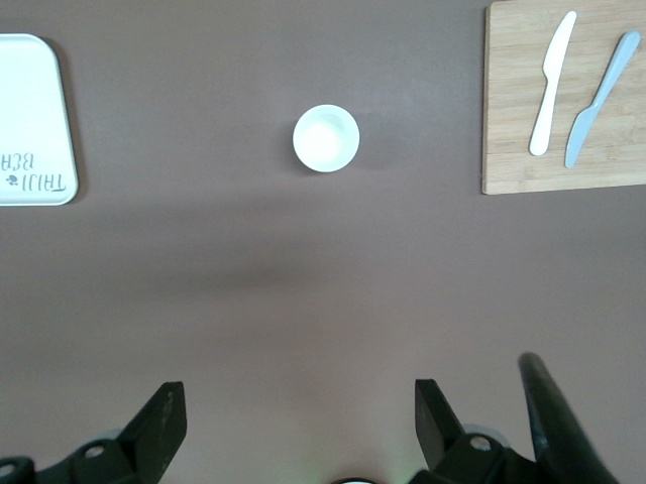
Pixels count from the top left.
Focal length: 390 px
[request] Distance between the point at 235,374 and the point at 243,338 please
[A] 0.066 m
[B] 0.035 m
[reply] A
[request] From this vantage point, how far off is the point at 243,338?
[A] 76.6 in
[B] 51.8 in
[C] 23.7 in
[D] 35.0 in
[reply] C
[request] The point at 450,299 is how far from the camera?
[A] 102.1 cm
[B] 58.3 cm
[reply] B
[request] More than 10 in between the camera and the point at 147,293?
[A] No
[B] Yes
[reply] B
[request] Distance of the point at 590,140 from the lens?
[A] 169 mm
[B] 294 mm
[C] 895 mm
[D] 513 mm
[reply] D
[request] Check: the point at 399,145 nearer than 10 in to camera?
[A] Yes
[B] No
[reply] B
